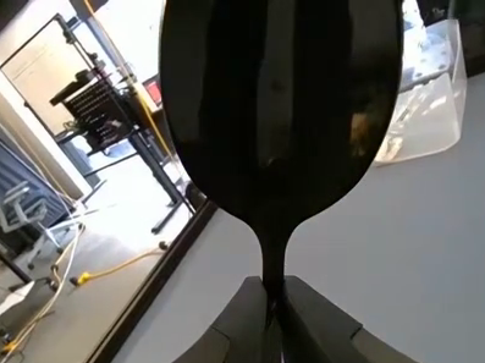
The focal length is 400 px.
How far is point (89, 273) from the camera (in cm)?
316.2
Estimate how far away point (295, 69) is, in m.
0.08
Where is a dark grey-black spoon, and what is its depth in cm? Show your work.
Position in the image: (279, 110)
Endpoints: (175, 149), (376, 149)
Apparent size = 376 - 175 = 201 px
Physical size ~ 4.4 cm
Distance = focal length * physical size / apparent size = 400 * 4.4 / 201 = 8.8 cm
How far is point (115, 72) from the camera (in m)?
2.31
